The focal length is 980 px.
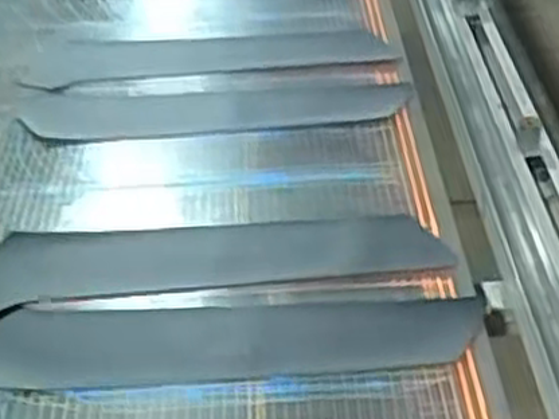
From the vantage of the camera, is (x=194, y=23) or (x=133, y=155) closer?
(x=133, y=155)

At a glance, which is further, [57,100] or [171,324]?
[57,100]

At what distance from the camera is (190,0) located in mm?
1596

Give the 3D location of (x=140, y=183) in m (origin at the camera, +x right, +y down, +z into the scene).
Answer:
(-0.156, -0.029, 1.110)

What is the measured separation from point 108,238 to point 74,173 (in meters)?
0.17

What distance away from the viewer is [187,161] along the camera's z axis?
114.4cm

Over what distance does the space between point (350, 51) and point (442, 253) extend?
0.47 m

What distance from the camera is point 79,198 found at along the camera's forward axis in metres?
1.11

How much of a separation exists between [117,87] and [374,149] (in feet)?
1.32

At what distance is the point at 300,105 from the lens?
1229mm

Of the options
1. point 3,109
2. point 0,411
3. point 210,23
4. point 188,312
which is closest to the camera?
point 0,411

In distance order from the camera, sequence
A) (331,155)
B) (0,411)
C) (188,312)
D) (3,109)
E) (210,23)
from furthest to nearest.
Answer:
(210,23), (3,109), (331,155), (188,312), (0,411)

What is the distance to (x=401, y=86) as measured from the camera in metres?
1.22

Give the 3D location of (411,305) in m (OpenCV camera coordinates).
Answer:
(0.121, 0.088, 0.898)

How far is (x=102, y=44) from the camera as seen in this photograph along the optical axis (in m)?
1.52

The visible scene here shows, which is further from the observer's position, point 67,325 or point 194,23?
point 194,23

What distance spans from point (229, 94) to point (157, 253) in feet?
1.14

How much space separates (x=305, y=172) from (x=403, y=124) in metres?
0.14

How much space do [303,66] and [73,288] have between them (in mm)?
494

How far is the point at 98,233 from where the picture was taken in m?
1.03

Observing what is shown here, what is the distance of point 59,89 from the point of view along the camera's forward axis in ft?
4.42

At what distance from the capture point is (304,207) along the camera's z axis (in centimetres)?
103.0

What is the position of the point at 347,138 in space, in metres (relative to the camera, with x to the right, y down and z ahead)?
(0.079, -0.082, 1.146)
